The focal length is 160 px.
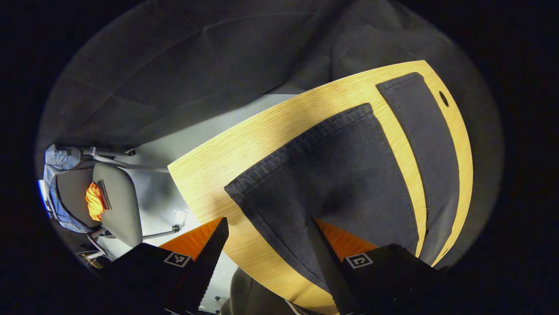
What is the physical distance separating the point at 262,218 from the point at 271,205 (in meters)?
0.02

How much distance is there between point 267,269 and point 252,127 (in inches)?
8.83

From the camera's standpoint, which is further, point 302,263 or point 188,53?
point 188,53

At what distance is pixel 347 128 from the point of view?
167 mm

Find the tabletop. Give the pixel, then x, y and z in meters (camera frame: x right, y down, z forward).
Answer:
[230,159], at (-0.055, 0.003, 0.166)

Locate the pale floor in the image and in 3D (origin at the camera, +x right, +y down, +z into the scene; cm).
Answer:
(171, 149), at (-72.7, -6.4, 87.2)

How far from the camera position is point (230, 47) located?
1.181 ft

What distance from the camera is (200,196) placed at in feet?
0.54

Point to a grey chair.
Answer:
(113, 203)

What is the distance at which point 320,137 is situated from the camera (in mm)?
166

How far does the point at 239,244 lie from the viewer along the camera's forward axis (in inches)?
6.63

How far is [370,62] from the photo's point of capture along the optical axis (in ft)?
1.64

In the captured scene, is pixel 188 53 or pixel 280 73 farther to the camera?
pixel 280 73

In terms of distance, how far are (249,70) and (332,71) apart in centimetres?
45.0

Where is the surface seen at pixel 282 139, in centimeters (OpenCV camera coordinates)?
(0.3, -2.1, 16.6)

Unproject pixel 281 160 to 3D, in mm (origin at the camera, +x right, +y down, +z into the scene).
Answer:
(2, 4, 166)

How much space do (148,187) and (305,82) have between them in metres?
1.41

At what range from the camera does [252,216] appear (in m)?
0.17

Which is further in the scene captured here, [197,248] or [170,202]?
[170,202]

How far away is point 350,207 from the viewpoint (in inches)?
6.66

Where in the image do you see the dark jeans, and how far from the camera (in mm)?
(341, 183), 169 mm
